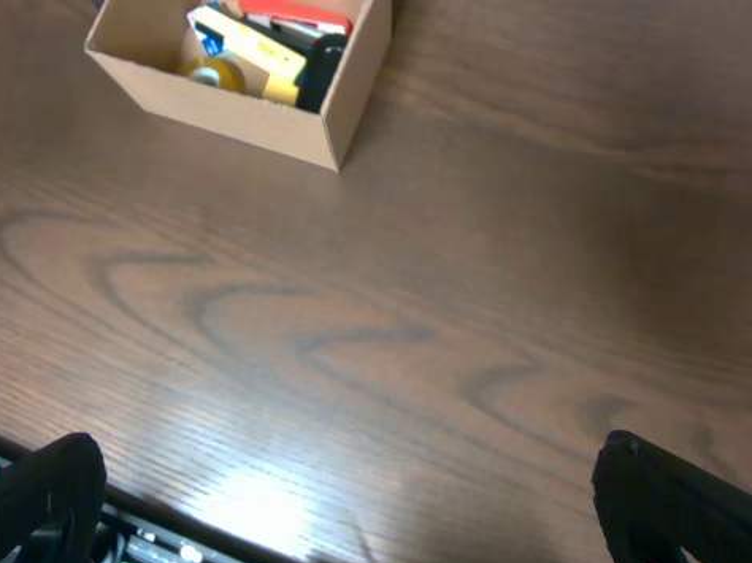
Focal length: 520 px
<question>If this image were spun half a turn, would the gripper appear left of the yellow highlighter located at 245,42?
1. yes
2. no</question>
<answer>1. yes</answer>
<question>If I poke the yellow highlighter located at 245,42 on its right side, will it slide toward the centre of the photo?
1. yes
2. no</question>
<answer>2. no</answer>
